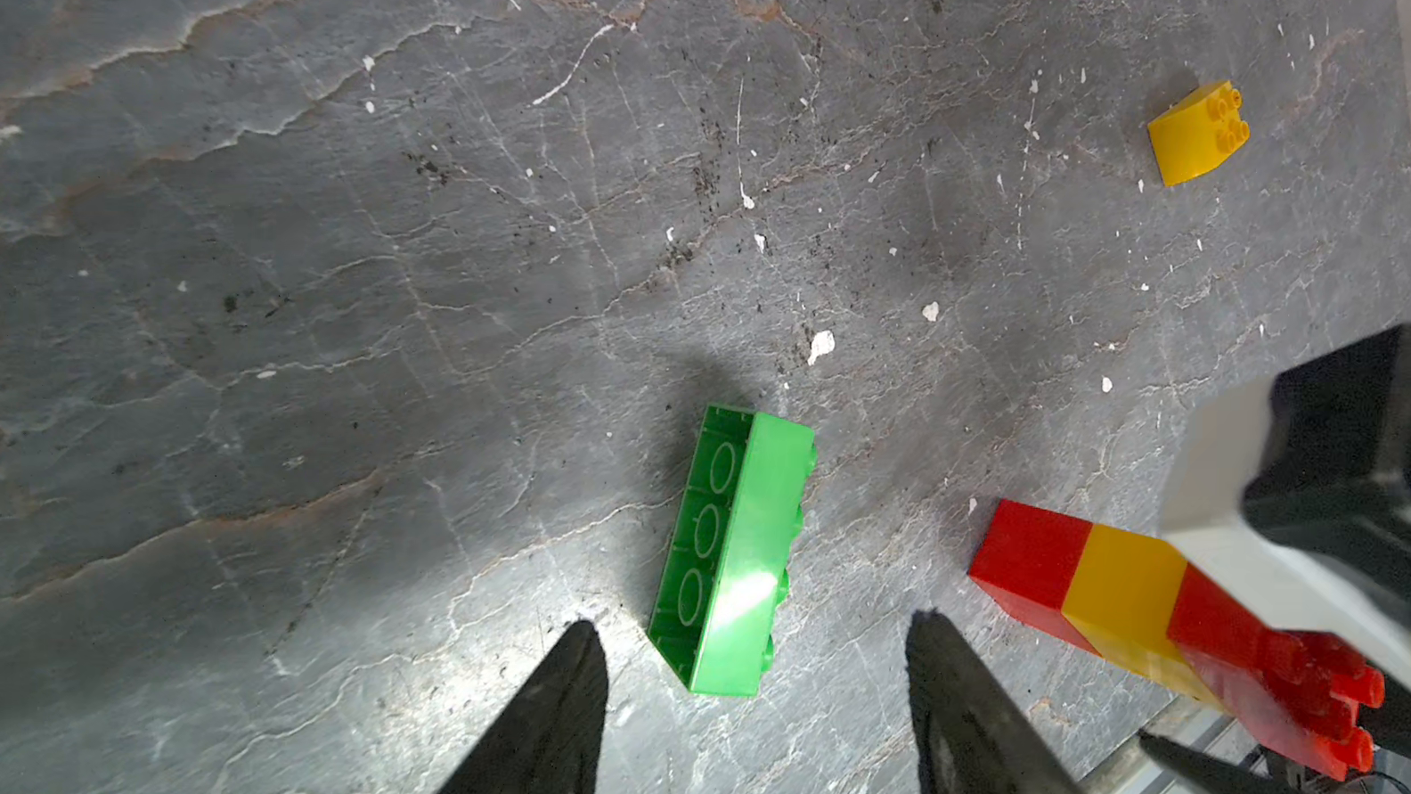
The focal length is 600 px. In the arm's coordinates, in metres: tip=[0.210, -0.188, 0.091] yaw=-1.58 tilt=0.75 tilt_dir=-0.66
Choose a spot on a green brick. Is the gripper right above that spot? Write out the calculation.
Green brick: at (735, 552)
Spot straight below the gripper: (619, 549)
Error right in the image: about 0.019 m
Error up in the image: about 0.003 m
Image right, in the arm's axes = (cos(yaw), sin(yaw)) = (cos(-1.58), sin(-1.58)) = (-0.009, -1.000)
Image up, in the arm's axes = (-sin(yaw), cos(yaw)) = (1.000, -0.009)
Move = error right * image right + error up * image up = 0.019 * (-0.009, -1.000) + 0.003 * (1.000, -0.009) = (0.003, -0.019) m
Goal = tip + move = (0.210, -0.188) + (0.003, -0.019) = (0.213, -0.207) m
Distance to move = sqrt(0.003^2 + (-0.019)^2) = 0.019 m
Lined up (within 0.02 m)? 0.019 < 0.02, so yes
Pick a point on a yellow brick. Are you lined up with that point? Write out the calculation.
Yellow brick: at (1195, 131)
Spot straight below the gripper: (619, 549)
Error right in the image: about 0.274 m
Error up in the image: about 0.155 m
Image right, in the arm's axes = (cos(yaw), sin(yaw)) = (cos(-1.58), sin(-1.58)) = (-0.009, -1.000)
Image up, in the arm's axes = (-sin(yaw), cos(yaw)) = (1.000, -0.009)
Move = error right * image right + error up * image up = 0.274 * (-0.009, -1.000) + 0.155 * (1.000, -0.009) = (0.153, -0.275) m
Goal = tip + move = (0.210, -0.188) + (0.153, -0.275) = (0.363, -0.463) m
Distance to move = sqrt(0.153^2 + (-0.275)^2) = 0.315 m
Lined up (within 0.02 m)? 0.315 >= 0.02, so no
